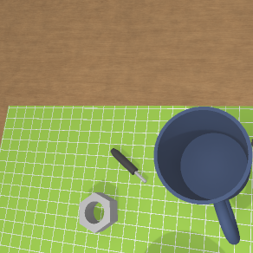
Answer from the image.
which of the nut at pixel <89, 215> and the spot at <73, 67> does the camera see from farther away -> The spot at <73, 67> is the more distant one.
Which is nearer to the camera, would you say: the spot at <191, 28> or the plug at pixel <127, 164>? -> The plug at pixel <127, 164> sits closer.
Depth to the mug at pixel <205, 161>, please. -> Roughly 307 mm from the viewpoint.
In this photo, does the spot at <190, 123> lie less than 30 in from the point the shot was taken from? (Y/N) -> Y.
